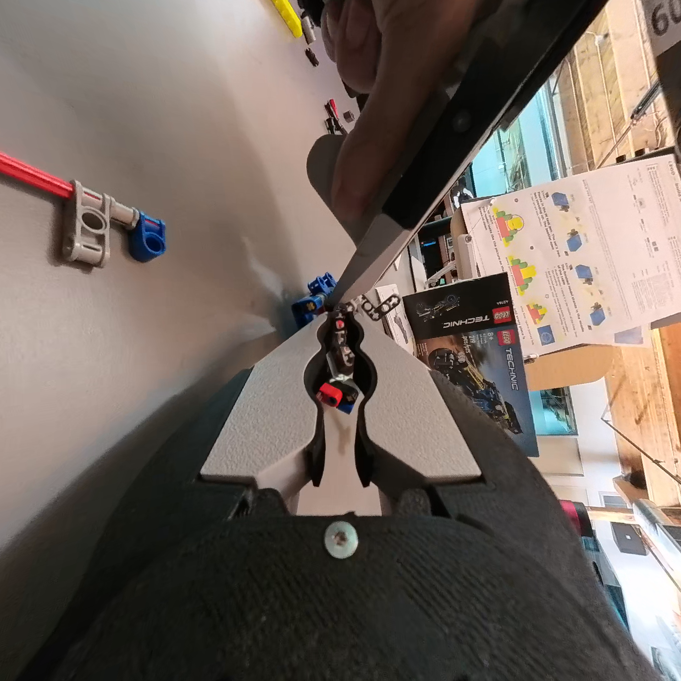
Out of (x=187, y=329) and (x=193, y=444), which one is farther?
(x=187, y=329)

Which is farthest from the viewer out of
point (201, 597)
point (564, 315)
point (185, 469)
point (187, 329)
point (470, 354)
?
point (564, 315)

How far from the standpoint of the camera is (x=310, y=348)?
0.104 m

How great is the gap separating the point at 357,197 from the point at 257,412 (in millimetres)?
94

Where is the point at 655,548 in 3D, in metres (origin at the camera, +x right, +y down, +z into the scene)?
(4.850, 3.201, 4.397)

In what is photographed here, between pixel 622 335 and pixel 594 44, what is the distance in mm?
7359

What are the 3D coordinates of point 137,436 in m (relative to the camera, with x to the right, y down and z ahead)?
(-0.062, 0.029, 0.087)

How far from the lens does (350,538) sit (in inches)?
2.01

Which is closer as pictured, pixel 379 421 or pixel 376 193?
pixel 379 421

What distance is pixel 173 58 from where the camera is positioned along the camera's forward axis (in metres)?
0.123

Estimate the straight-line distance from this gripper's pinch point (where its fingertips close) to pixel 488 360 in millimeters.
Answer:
317

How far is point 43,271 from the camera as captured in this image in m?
0.074

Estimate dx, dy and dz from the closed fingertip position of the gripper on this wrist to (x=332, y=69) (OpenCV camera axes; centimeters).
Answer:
(-0.9, -28.5, 16.3)

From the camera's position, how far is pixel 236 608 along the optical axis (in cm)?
4.2

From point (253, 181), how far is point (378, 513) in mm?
257

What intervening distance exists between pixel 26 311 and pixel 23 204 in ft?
0.091

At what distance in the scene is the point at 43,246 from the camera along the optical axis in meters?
0.075

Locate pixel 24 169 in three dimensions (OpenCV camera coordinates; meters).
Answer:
(-0.077, -0.042, 0.069)

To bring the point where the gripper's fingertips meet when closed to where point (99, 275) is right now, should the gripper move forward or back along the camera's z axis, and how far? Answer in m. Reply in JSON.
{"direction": "back", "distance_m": 0.067}

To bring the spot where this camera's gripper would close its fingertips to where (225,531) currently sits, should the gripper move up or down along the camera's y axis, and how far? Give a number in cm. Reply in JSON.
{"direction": "down", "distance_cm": 4.8}

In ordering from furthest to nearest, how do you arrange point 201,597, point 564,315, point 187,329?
point 564,315
point 187,329
point 201,597

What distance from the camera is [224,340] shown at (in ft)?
0.404

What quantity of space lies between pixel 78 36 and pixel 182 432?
129 millimetres

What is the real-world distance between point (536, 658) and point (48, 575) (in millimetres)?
99

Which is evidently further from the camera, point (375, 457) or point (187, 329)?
point (187, 329)

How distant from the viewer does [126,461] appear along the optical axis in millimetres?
84

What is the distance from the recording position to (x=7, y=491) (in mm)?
63
